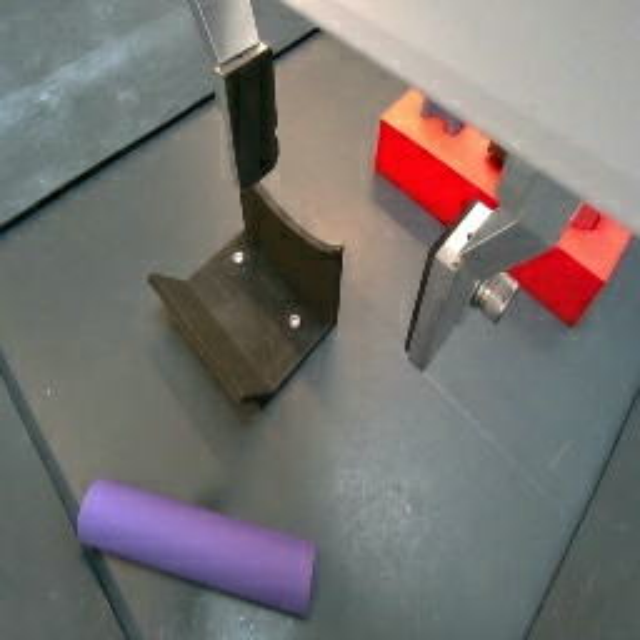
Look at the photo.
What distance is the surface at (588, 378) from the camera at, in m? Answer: 0.325m
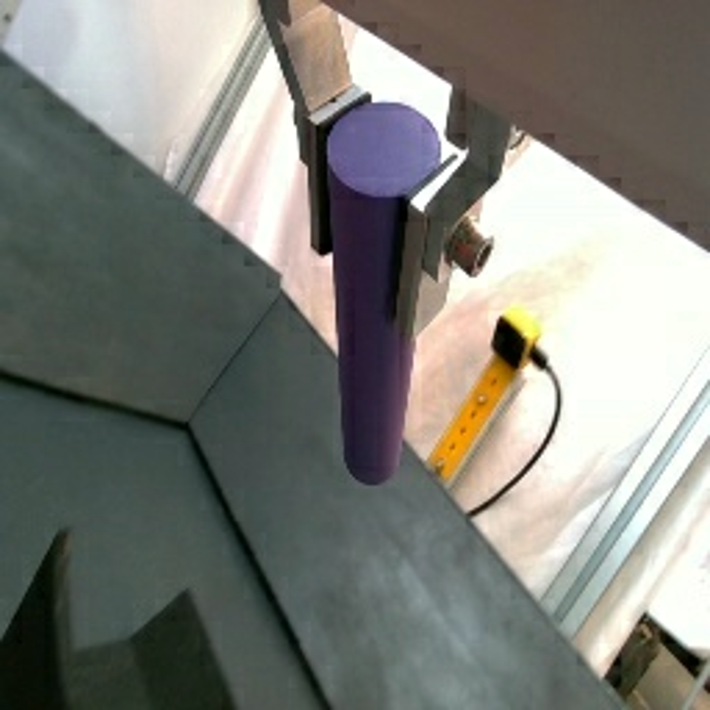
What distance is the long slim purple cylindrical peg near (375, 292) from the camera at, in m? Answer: 0.138m
